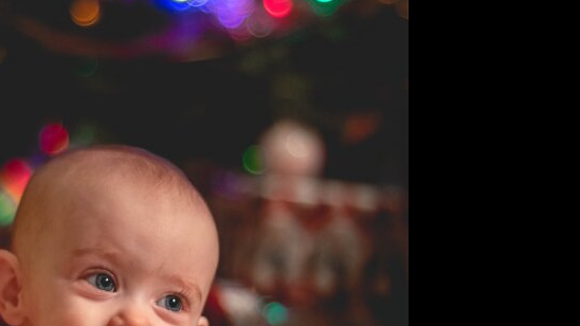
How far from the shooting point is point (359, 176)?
215 centimetres

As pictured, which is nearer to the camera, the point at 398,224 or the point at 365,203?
the point at 398,224

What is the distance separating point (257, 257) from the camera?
1.83 m

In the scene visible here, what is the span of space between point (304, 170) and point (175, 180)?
110cm

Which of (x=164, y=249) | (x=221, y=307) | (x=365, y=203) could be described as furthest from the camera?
(x=365, y=203)

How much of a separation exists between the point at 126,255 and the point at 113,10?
0.86 metres

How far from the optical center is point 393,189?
1.86 meters

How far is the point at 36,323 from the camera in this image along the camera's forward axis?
819 millimetres

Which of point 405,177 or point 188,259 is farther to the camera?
point 405,177

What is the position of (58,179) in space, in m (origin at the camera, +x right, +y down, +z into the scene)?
(-0.20, 0.01, 0.84)

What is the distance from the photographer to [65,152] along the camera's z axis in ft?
2.87

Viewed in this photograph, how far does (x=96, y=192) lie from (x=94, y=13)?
80cm

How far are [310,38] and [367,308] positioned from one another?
538mm

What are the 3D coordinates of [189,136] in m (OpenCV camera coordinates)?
(-0.14, -0.04, 1.40)

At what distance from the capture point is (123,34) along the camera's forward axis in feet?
5.17

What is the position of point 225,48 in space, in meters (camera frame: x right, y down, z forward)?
(-0.10, -0.19, 1.61)

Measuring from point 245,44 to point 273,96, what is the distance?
17cm

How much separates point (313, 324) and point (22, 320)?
1015 millimetres

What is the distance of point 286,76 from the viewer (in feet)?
5.48

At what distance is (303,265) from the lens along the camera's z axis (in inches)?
76.4

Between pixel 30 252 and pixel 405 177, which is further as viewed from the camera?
pixel 405 177

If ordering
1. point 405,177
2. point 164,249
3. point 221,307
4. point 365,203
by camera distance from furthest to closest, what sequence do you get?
point 365,203, point 221,307, point 405,177, point 164,249

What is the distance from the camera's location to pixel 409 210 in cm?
99
